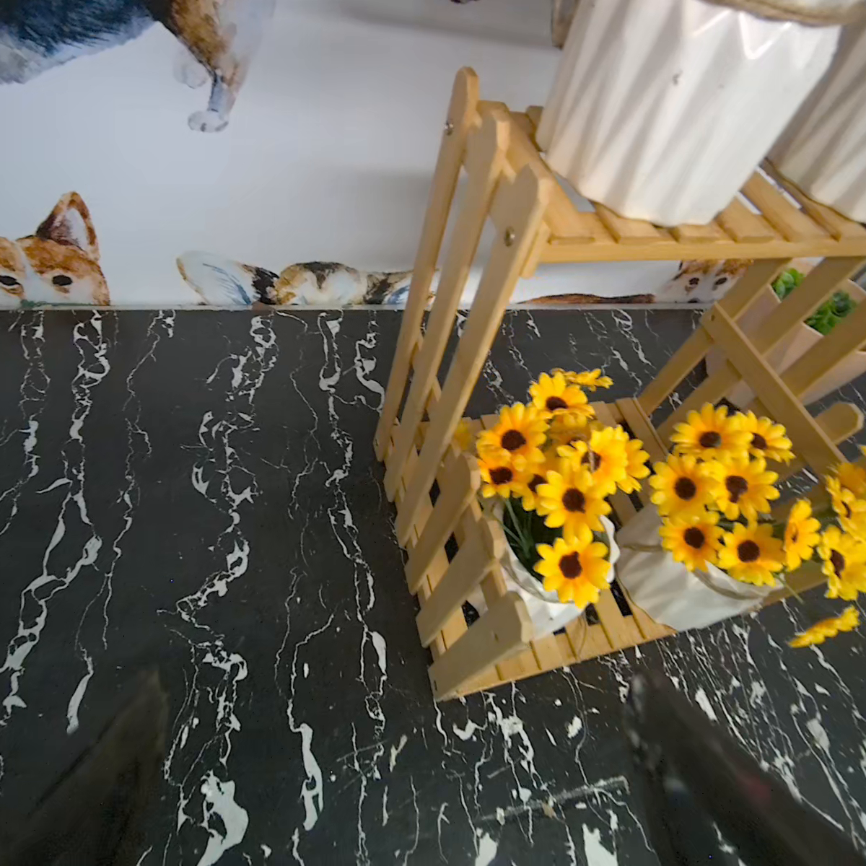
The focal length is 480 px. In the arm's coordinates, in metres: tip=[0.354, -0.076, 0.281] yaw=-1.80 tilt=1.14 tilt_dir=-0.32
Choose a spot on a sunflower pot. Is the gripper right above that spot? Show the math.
Sunflower pot: pixel (685, 600)
Spot straight below the gripper: (322, 788)
Offset right in the picture ~ 0.243 m
Offset up in the picture ~ 0.100 m
Picture right, in the arm's axes = (cos(yaw), sin(yaw)) = (cos(-1.80), sin(-1.80)) = (-0.227, -0.974)
Picture up, in the arm's axes = (-sin(yaw), cos(yaw)) = (0.974, -0.227)
Move = offset right * picture right + offset up * picture up = 0.243 * (-0.227, -0.974) + 0.100 * (0.974, -0.227) = (0.042, -0.259) m
New position = tip + move = (0.354, -0.076) + (0.042, -0.259) = (0.396, -0.335) m
Distance to move = sqrt(0.042**2 + (-0.259)**2) = 0.262 m
Lined up (within 0.02 m)? 0.262 >= 0.02, so no
